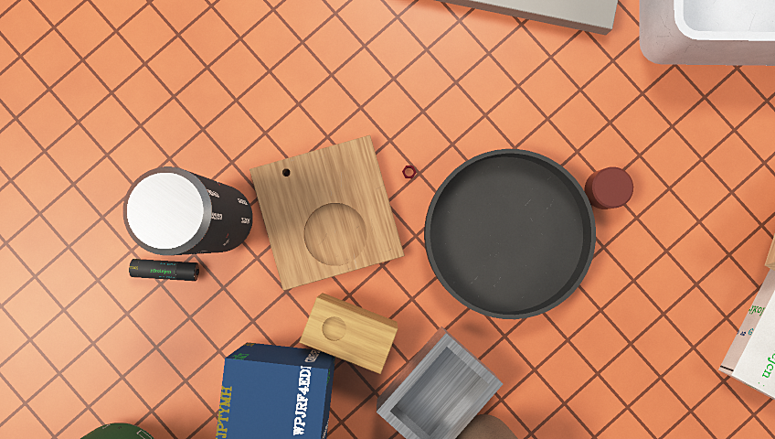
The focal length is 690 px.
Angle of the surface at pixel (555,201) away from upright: 90°
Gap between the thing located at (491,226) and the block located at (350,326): 4.5 centimeters
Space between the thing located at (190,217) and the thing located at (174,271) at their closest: 1.1 centimeters
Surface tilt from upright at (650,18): 0°
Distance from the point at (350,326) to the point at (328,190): 10.7 centimeters
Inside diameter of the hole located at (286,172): 0.6 centimeters
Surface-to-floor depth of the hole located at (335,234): 0.5 centimeters
